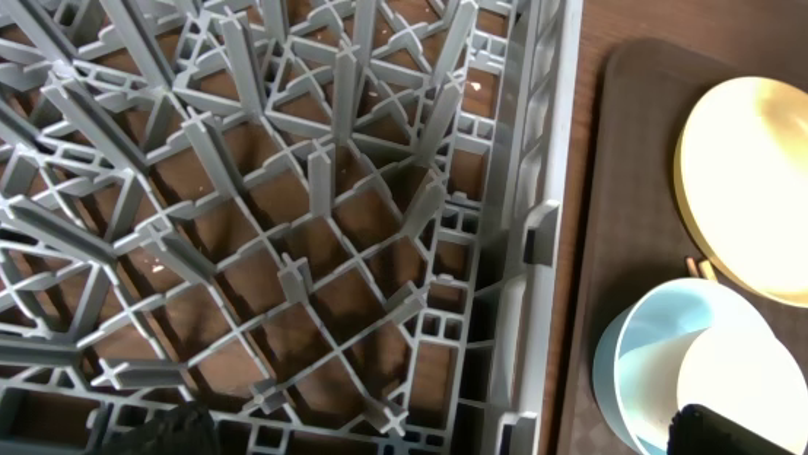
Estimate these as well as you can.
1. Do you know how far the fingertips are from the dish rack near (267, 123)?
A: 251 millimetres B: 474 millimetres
A
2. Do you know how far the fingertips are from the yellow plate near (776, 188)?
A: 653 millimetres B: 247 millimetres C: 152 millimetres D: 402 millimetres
D
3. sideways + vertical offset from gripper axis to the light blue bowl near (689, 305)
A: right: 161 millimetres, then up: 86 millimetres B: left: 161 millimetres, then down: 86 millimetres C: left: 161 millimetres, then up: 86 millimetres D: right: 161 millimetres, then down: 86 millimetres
D
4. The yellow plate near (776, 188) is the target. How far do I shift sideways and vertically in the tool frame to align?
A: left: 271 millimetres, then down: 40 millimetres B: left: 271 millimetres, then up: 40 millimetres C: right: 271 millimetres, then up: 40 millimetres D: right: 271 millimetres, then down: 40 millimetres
D
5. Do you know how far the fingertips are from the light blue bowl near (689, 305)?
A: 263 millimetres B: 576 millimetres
A
